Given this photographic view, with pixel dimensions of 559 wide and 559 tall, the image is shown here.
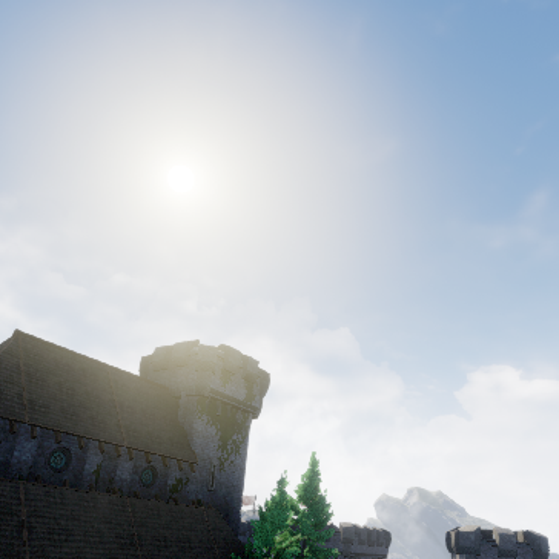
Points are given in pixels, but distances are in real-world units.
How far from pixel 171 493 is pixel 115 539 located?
6865 mm

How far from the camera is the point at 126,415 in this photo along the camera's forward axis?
2955 cm

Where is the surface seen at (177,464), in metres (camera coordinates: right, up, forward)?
(-6.66, -12.30, 30.41)

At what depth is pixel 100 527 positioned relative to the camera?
22.6m

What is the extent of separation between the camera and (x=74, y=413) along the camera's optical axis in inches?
1032

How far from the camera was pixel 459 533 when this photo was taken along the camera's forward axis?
37.8 meters

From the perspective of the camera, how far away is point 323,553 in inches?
1186

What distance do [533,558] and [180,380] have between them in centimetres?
3144

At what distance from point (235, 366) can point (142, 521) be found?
13738mm

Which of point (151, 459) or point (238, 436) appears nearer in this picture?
point (151, 459)

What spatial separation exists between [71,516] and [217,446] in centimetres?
1338

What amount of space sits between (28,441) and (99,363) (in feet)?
27.5

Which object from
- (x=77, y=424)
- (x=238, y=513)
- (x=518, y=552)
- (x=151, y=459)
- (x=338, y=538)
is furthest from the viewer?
(x=338, y=538)

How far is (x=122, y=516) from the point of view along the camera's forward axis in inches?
949

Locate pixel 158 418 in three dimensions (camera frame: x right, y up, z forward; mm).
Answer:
(-8104, -9635, 31873)

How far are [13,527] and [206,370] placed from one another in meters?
16.6

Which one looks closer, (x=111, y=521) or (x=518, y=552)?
(x=111, y=521)

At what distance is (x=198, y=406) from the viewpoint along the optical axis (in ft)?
111

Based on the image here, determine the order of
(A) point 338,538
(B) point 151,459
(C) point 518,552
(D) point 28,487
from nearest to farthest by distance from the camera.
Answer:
(D) point 28,487 → (B) point 151,459 → (C) point 518,552 → (A) point 338,538

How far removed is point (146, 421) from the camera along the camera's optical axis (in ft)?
100

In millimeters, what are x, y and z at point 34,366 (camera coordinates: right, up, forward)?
(-13506, -5084, 26711)

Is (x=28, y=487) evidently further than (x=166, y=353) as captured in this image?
No

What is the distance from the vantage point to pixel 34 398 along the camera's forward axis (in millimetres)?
24869
